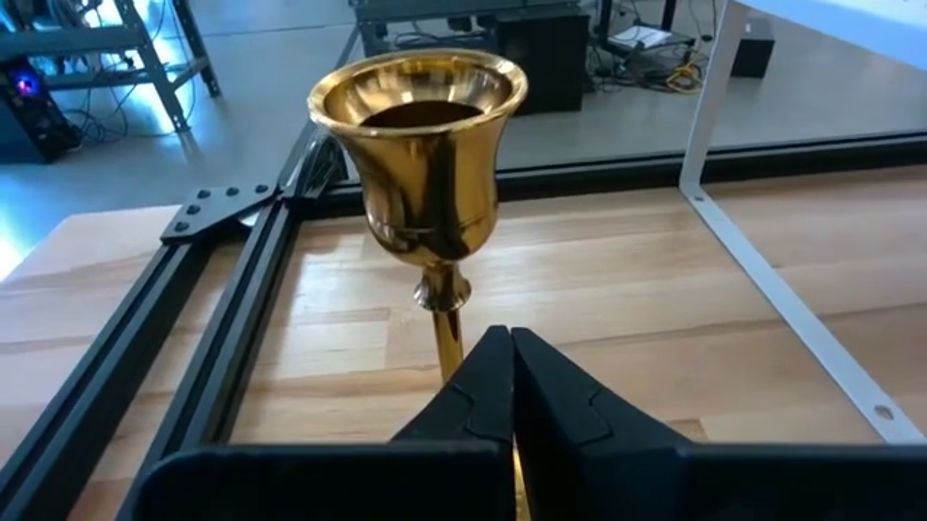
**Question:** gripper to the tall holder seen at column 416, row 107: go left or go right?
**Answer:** Left.

